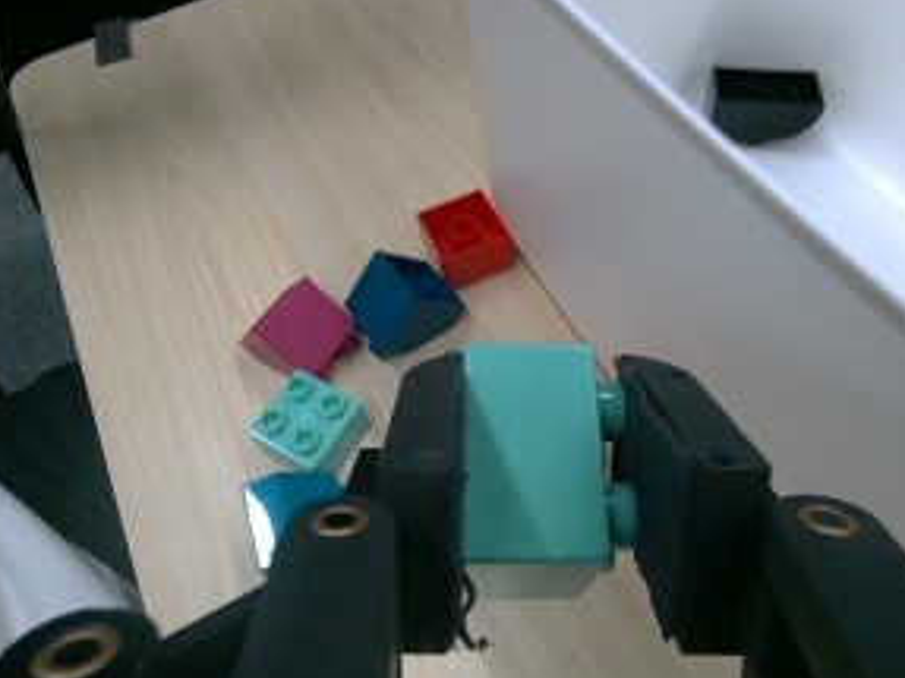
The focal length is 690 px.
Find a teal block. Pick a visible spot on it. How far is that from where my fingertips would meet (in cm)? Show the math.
Where the fingertips would meet: at (535, 405), depth ≈ 11.2 cm
Teal block: at (313, 424), depth ≈ 25.3 cm
Ahead = object depth - fingertip depth = 25.3 - 11.2 = 14.1 cm
Right of the fingertips ≈ -7.1 cm
Down from the fingertips ≈ 1.5 cm
Distance = √(ahead² + right² + down²) = √(14.1² + (-7.1)² + 1.5²) = 15.9 cm
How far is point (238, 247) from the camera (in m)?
0.329
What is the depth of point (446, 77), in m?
0.384
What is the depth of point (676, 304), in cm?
17.9
